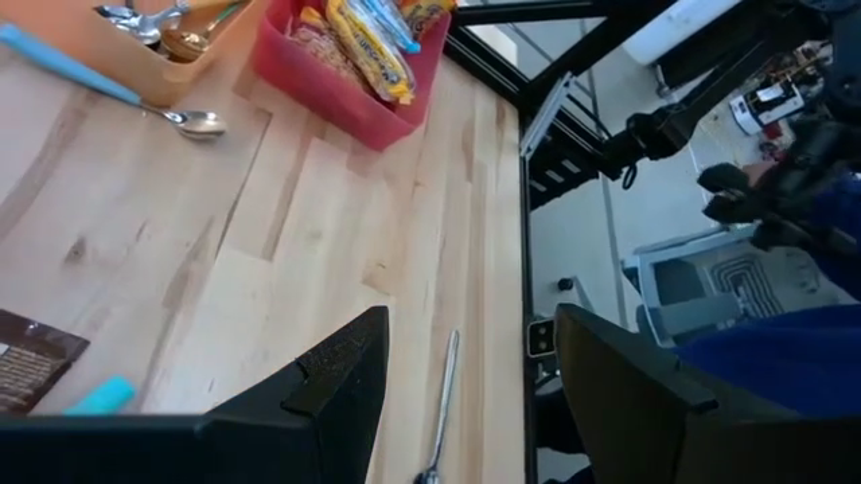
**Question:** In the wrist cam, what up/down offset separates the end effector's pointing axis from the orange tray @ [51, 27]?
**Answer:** 10.0 centimeters up

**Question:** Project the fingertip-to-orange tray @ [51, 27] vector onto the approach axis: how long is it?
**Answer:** around 26.8 centimeters

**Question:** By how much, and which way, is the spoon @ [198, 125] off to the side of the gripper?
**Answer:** 21.9 centimeters left

